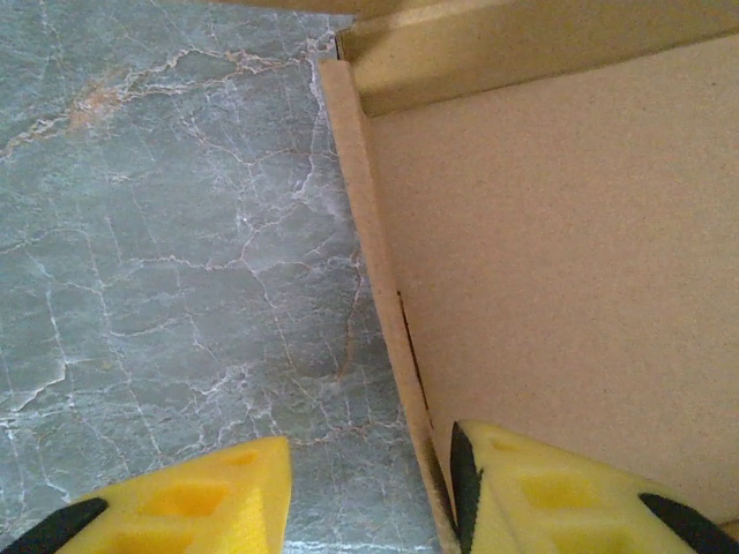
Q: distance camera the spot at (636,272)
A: 0.131 m
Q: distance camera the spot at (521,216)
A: 0.130 m
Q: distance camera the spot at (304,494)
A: 0.128 m
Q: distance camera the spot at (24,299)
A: 0.126 m
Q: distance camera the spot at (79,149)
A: 0.125 m
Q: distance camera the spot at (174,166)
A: 0.126 m
